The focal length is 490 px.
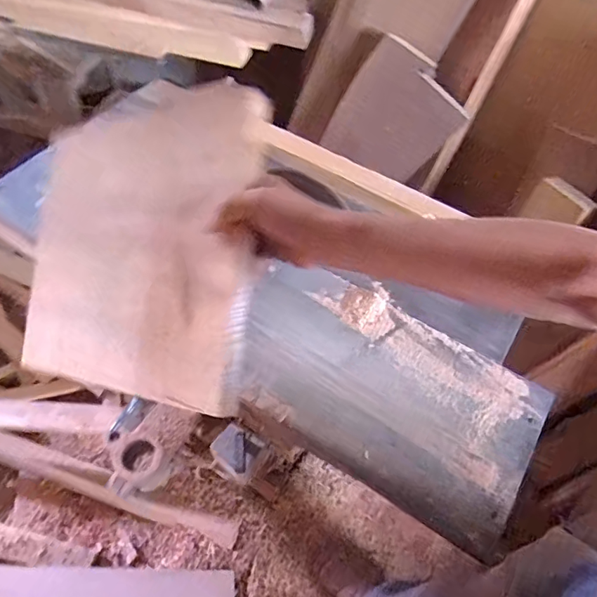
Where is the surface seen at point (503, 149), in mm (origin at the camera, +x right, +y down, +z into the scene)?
(438, -318, 1045)

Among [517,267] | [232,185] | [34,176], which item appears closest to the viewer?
[517,267]

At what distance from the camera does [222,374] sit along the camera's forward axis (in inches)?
17.43

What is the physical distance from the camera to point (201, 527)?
3.552ft

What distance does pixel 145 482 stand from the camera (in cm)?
81.6

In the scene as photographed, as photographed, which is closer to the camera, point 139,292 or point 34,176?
point 139,292

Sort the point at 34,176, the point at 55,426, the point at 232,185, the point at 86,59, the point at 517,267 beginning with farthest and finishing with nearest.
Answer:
1. the point at 86,59
2. the point at 55,426
3. the point at 34,176
4. the point at 232,185
5. the point at 517,267

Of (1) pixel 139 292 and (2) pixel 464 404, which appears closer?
(1) pixel 139 292

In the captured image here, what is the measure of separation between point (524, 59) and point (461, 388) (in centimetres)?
66.2

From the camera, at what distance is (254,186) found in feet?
1.477

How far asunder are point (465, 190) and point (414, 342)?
0.531 m

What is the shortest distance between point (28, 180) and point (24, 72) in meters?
0.873

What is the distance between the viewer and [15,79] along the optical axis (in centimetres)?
150.5

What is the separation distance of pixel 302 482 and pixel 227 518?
195 mm

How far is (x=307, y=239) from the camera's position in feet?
1.447

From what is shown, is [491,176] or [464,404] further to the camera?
[491,176]

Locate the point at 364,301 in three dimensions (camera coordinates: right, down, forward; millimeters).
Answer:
(106, 5, 783)

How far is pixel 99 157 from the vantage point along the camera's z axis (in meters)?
0.567

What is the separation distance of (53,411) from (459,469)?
87.3 cm

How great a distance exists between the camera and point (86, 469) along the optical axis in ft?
3.832

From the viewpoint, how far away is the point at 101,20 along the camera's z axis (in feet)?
4.191

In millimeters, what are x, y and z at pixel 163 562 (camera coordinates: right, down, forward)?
(-291, 569, 1054)

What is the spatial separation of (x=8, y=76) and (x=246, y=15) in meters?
0.817
